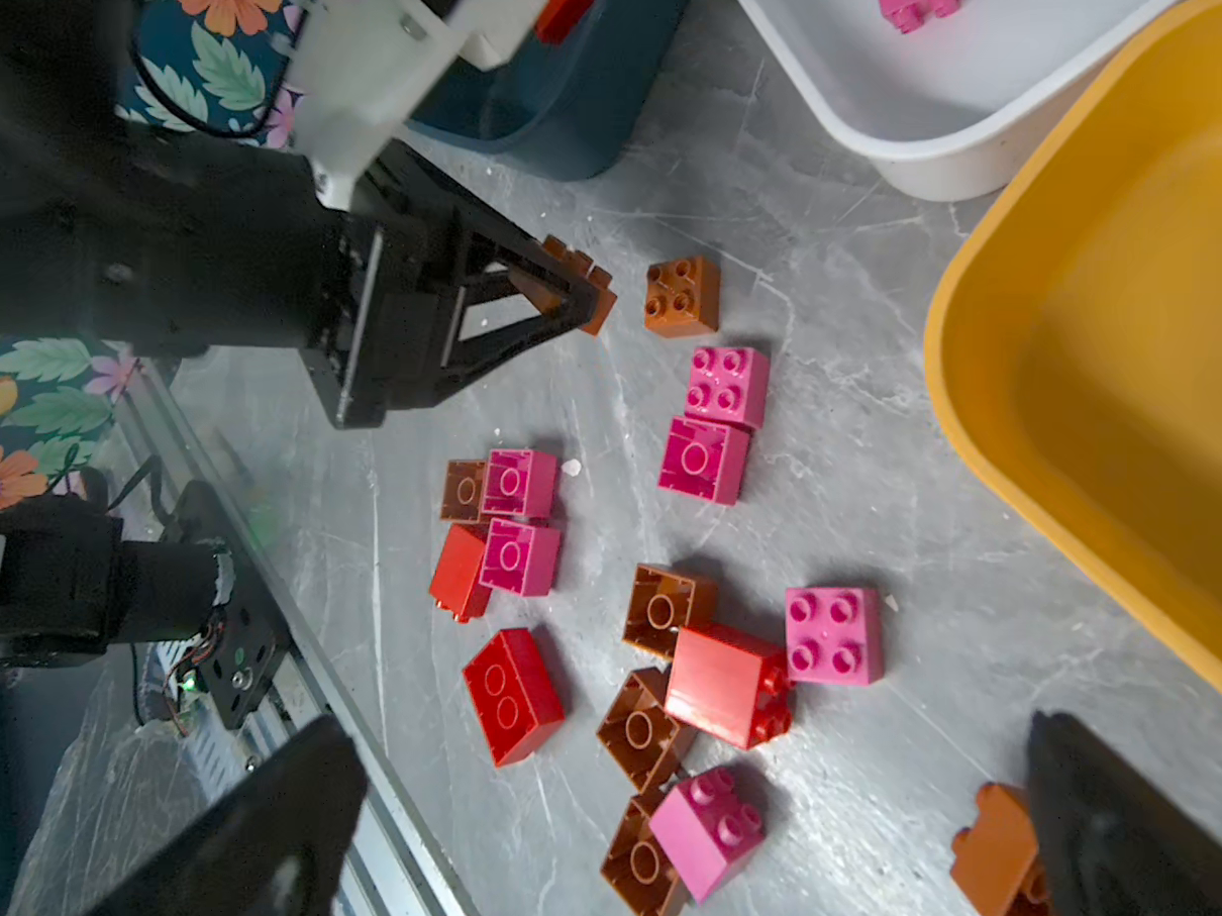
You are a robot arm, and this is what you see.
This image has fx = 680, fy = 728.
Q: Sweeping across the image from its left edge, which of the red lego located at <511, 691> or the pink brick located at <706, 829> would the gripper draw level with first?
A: The red lego.
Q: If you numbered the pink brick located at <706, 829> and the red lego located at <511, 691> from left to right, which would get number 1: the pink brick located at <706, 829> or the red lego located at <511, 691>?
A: The red lego.
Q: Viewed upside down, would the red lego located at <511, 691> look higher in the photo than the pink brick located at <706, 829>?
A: No.
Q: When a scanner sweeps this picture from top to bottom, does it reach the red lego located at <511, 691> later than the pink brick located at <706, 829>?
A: No.
